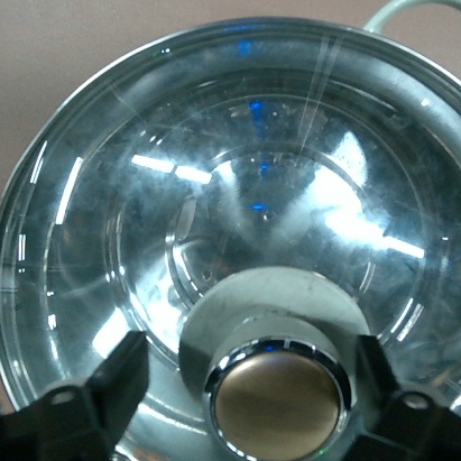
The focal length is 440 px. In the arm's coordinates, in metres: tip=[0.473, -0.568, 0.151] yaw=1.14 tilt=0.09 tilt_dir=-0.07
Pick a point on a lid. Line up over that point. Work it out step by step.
Lid: at (242, 145)
Spot straight below the gripper: (252, 364)
Gap right in the image ~ -0.005 m
Gap up in the image ~ 0.078 m
Image right, in the arm's axes = (cos(yaw), sin(yaw)) = (cos(1.14), sin(1.14)) = (0.418, 0.909)
Image up, in the arm's axes = (-sin(yaw), cos(yaw)) = (-0.909, 0.418)
Move = gap right * image right + gap up * image up = -0.005 * (0.418, 0.909) + 0.078 * (-0.909, 0.418) = (-0.073, 0.028) m
New position = tip + move = (0.473, -0.568) + (-0.073, 0.028) = (0.400, -0.540) m
Length of the move = sqrt((-0.073)**2 + 0.028**2) = 0.078 m
Lined up already (within 0.02 m)? 0.078 >= 0.02, so no
